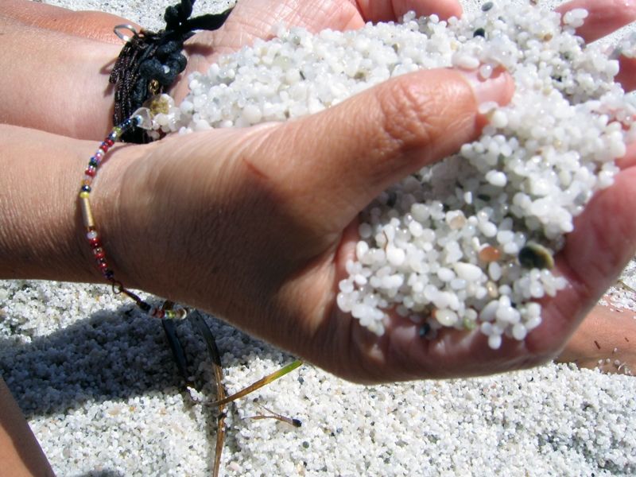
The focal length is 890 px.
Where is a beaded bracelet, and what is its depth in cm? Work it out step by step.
Position in the image: (89, 219)
Opposite edges: (111, 129), (141, 309)
Span in pixels = sqrt((141 - 111)^2 + (309 - 129)^2) = 182 px
Actual span ≈ 5.3 cm
Distance = focal length * actual span / span in pixels = 890 * 5.3 / 182 = 25.9 cm
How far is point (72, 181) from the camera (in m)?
0.259
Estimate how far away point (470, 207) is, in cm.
21.8
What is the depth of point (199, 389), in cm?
32.8
